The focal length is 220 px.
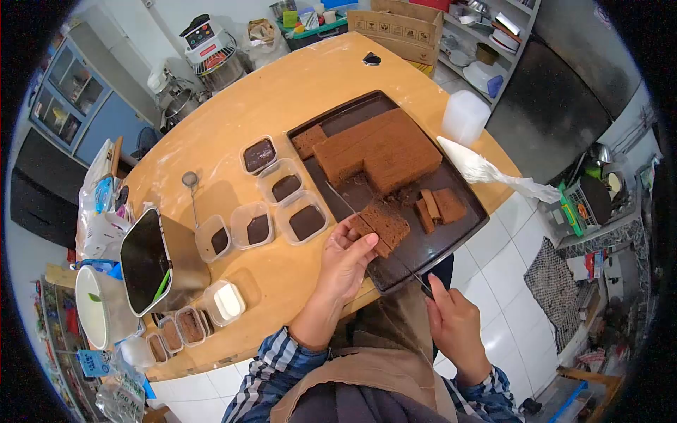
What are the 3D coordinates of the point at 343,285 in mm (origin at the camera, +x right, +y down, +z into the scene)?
(5, 93, 268)

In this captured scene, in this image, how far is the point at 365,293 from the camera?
1.094ft

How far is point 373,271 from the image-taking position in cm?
33.5

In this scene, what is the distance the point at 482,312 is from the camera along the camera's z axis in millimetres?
878

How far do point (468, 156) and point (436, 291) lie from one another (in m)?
0.238

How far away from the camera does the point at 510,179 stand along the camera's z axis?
0.937 feet

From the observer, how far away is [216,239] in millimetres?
394

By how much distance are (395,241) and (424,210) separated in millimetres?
116

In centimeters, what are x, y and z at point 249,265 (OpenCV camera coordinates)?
(-16.9, 9.9, 37.5)

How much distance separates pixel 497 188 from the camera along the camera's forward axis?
33.5cm

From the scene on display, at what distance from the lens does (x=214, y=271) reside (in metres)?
0.380

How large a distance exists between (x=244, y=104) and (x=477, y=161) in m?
0.570

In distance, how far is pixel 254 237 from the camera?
39.1 cm

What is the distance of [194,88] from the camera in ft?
4.269

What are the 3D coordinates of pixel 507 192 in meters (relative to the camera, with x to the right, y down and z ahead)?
(0.339, -0.041, 0.338)
